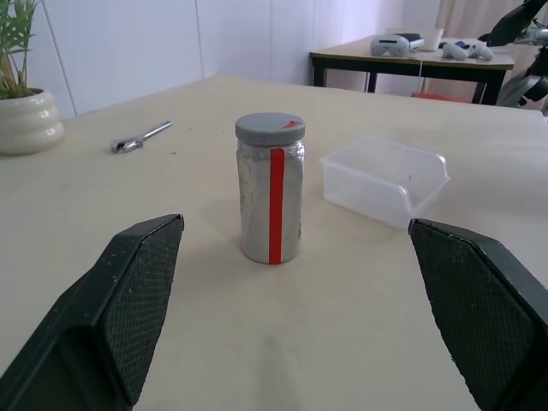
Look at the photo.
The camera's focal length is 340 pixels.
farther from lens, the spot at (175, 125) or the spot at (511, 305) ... the spot at (175, 125)
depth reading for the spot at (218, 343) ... 199 mm
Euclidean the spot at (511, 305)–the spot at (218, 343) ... 170 mm
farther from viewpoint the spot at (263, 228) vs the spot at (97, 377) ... the spot at (263, 228)
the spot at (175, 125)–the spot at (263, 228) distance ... 386 mm
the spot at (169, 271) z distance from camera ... 92 mm
